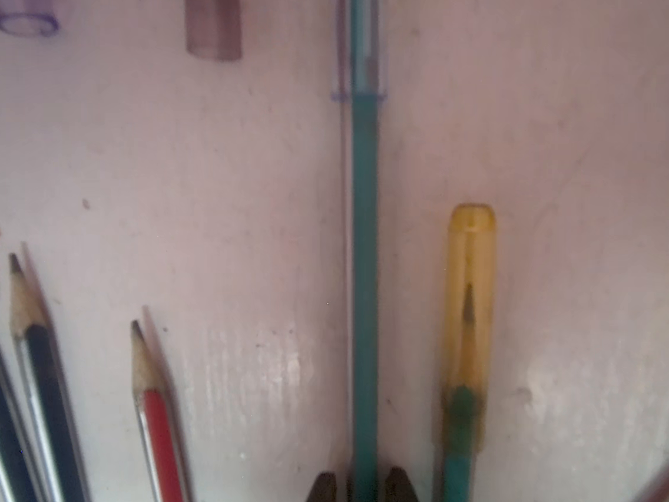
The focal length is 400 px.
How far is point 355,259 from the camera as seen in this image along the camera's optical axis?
3.29 inches

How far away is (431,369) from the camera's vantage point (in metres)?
0.09

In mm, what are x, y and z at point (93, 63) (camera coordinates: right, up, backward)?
(-49, 36, -88)

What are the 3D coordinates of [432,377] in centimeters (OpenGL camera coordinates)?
(2.2, -2.7, -8.6)

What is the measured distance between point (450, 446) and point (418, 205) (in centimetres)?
5.1

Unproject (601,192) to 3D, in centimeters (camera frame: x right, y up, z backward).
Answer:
(5.2, 1.0, -7.3)

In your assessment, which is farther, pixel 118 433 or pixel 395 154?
pixel 118 433

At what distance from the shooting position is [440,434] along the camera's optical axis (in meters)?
0.09

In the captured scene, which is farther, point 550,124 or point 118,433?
point 118,433

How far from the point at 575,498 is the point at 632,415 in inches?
0.90

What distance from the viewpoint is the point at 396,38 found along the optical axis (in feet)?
0.25

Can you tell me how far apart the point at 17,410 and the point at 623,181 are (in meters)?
0.15

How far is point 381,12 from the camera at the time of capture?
0.246 feet

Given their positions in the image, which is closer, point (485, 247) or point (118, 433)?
point (485, 247)

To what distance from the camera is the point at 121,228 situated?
94 mm

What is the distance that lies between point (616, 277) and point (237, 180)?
8.0 cm

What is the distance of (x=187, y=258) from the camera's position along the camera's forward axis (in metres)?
0.09

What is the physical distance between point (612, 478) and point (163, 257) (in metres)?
0.11

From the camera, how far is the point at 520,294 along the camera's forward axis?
0.08m

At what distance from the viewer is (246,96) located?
3.26 inches

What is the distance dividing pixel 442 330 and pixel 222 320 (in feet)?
0.17
